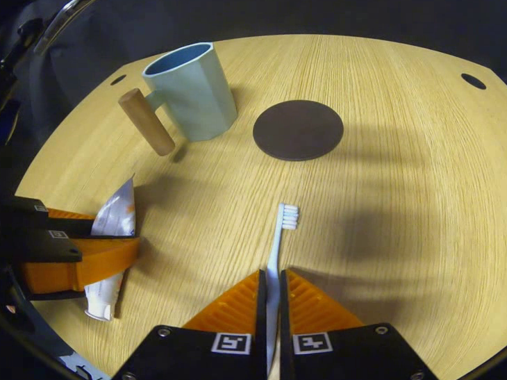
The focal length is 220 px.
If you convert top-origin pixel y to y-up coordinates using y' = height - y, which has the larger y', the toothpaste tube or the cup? The cup
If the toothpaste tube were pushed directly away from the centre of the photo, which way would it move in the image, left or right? Left
